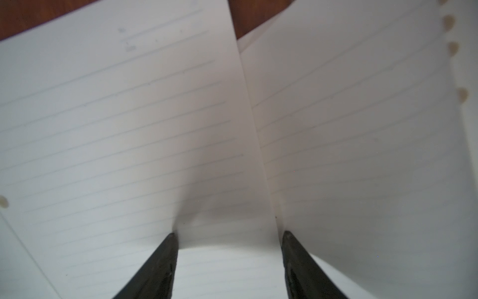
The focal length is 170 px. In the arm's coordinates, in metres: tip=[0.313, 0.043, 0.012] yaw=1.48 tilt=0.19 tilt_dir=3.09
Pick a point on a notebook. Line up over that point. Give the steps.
Notebook: pixel (155, 138)
Spot straight below the gripper: (234, 238)
Error right in the picture ≈ -0.038 m
Error up in the picture ≈ 0.056 m
Picture right, in the arm's axes = (cos(yaw), sin(yaw)) = (cos(1.48), sin(1.48)) = (0.091, 0.996)
Picture up, in the arm's axes = (-sin(yaw), cos(yaw)) = (-0.996, 0.091)
Move = error right · picture right + error up · picture up = -0.038 · (0.091, 0.996) + 0.056 · (-0.996, 0.091) = (-0.059, -0.033) m
New position = tip + move = (0.313, 0.043) + (-0.059, -0.033) = (0.254, 0.010) m
Length of the move = √((-0.059)² + (-0.033)²) = 0.068 m
Lined up before the move (within 0.02 m)? 0.068 ≥ 0.02, so no
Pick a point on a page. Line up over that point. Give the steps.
Page: pixel (356, 104)
Spot straight below the gripper: (234, 238)
Error right in the picture ≈ 0.055 m
Error up in the picture ≈ 0.072 m
Picture right, in the arm's axes = (cos(yaw), sin(yaw)) = (cos(1.48), sin(1.48)) = (0.091, 0.996)
Picture up, in the arm's axes = (-sin(yaw), cos(yaw)) = (-0.996, 0.091)
Move = error right · picture right + error up · picture up = 0.055 · (0.091, 0.996) + 0.072 · (-0.996, 0.091) = (-0.067, 0.061) m
New position = tip + move = (0.313, 0.043) + (-0.067, 0.061) = (0.246, 0.104) m
Length of the move = √((-0.067)² + 0.061²) = 0.091 m
Lined up before the move (within 0.02 m)? 0.091 ≥ 0.02, so no
